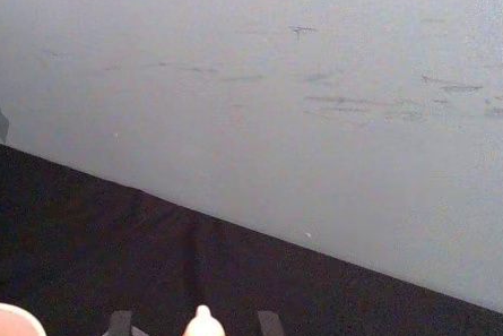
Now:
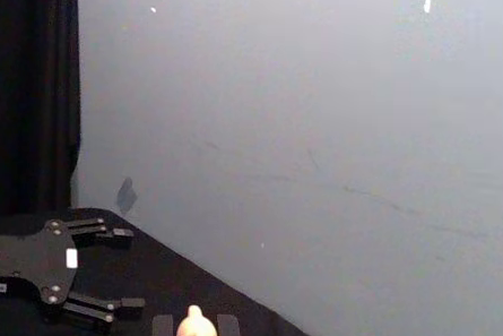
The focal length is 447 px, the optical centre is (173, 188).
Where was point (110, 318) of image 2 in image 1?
out of view
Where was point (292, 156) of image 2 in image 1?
[113, 45]
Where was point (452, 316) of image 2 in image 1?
[256, 152]
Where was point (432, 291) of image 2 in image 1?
[239, 136]
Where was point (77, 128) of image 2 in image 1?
out of view
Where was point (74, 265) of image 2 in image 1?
out of view
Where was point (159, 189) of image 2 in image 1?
[23, 107]
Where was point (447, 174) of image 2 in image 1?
[224, 31]
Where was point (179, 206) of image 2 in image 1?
[43, 119]
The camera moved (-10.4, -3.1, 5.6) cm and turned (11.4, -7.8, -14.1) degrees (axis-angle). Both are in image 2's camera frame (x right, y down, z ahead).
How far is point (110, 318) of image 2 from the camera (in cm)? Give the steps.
In image 1: out of view, so can't triangulate
Estimated depth ≈ 31.6 cm
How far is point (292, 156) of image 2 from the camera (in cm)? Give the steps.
In image 1: (113, 45)
Lens distortion: small
With the camera's turn undone = (113, 45) rotated by (-11.4, 7.8, 14.1) degrees = (199, 136)
Disparity in x = 199 − 292 = -93 px
Pixels from centre = 199 − 173 = 26 px
Depth = (focal length × move right − pixels from centre × move ahead) / disparity = (447 × (-10.4) − 26 × 5.6) / (-93) = (-4648.8 − 145.6) / (-93) = -4794.4 / (-93) = 51.6 cm
